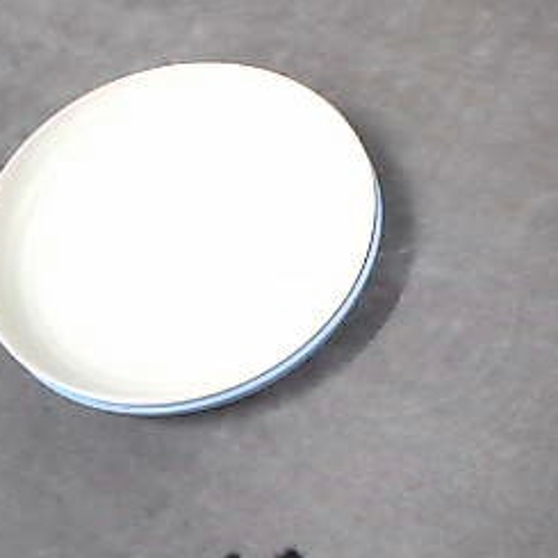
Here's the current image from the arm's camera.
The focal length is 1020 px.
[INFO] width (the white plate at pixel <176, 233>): 19.9 cm
